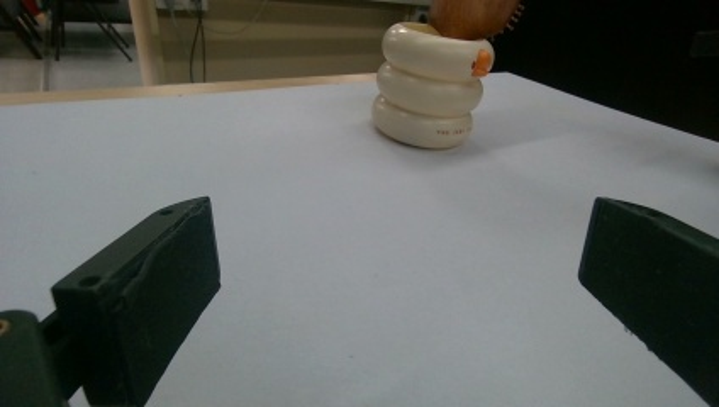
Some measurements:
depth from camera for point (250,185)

26.8 centimeters

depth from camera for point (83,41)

296.1 centimeters

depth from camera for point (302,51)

162.0 centimeters

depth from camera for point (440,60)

30.8 centimeters

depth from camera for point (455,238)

24.7 centimeters

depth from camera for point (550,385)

16.4 centimeters

